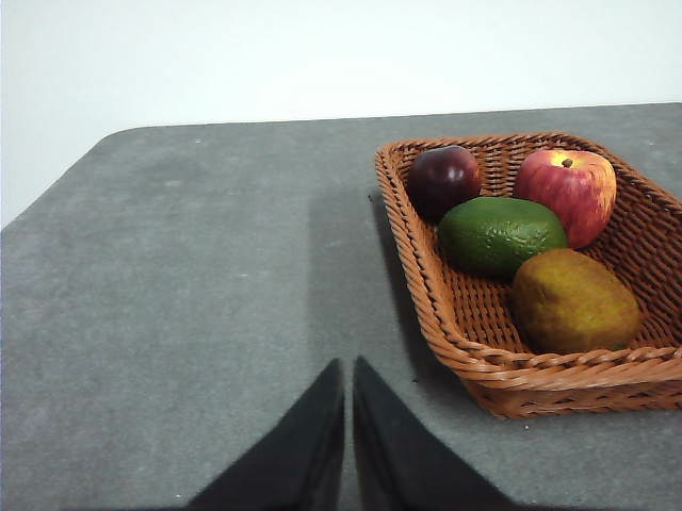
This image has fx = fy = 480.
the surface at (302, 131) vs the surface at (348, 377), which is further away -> the surface at (302, 131)
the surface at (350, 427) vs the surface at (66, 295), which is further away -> the surface at (66, 295)
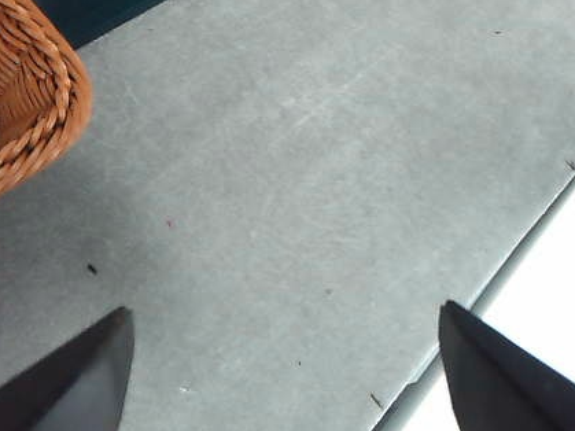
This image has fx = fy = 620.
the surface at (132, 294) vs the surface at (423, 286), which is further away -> the surface at (423, 286)
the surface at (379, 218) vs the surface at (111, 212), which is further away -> the surface at (379, 218)
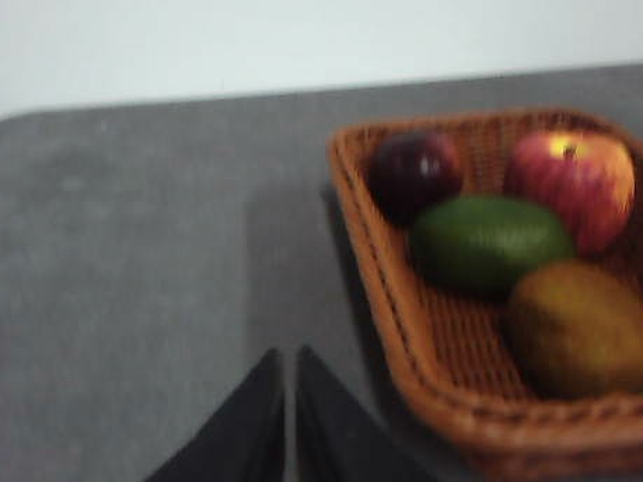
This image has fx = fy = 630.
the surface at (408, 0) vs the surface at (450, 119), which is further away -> the surface at (408, 0)
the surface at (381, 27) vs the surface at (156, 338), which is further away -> the surface at (381, 27)
